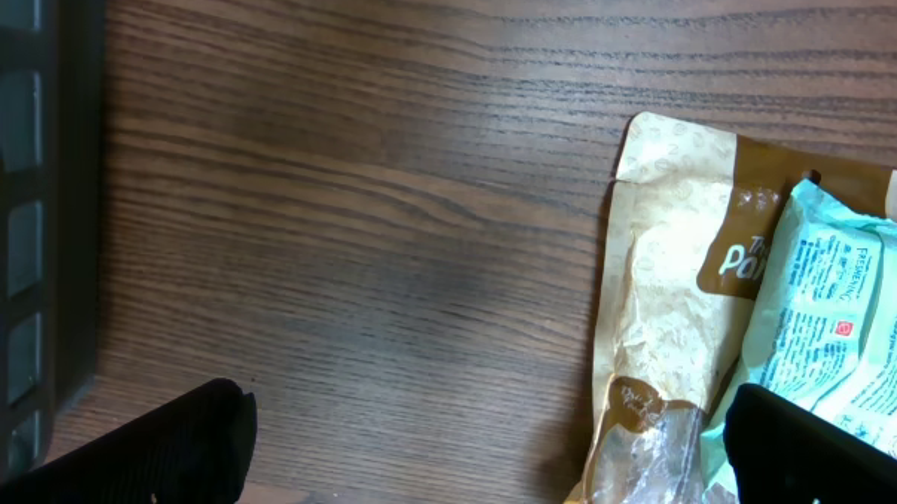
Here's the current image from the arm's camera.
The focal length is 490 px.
In camera coordinates, the tan PanTree pouch seen at (705, 182) has a depth of 7 inches.
In the left-right direction, the tan PanTree pouch seen at (705, 182) is displaced from the claw by 4 inches right.
